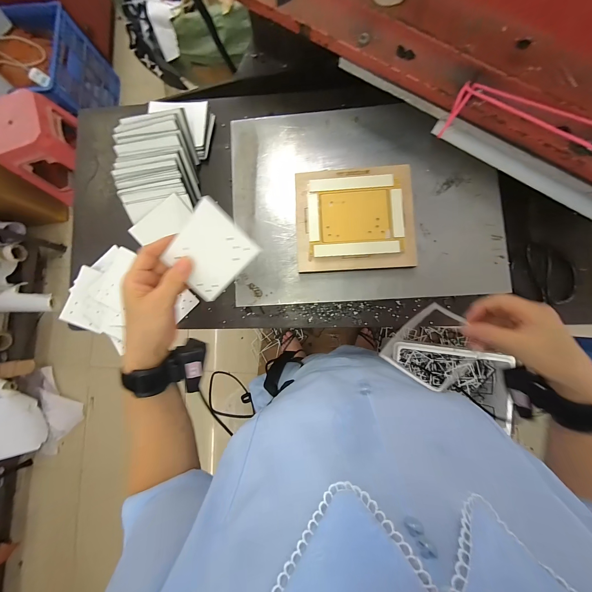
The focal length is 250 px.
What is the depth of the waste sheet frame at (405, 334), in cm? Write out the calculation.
Edge pixels: (404, 373), (461, 316)
Physical span ≈ 10.1 cm
Span in pixels = sqrt((461 - 404)^2 + (373 - 316)^2) = 81 px
Depth = focal length * physical span / span in pixels = 250 * 10.1 / 81 = 31.2 cm
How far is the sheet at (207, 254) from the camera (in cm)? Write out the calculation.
Edge pixels: (183, 226), (235, 279)
Physical span ≈ 8.4 cm
Span in pixels = sqrt((235 - 183)^2 + (279 - 226)^2) = 74 px
Depth = focal length * physical span / span in pixels = 250 * 8.4 / 74 = 28.4 cm
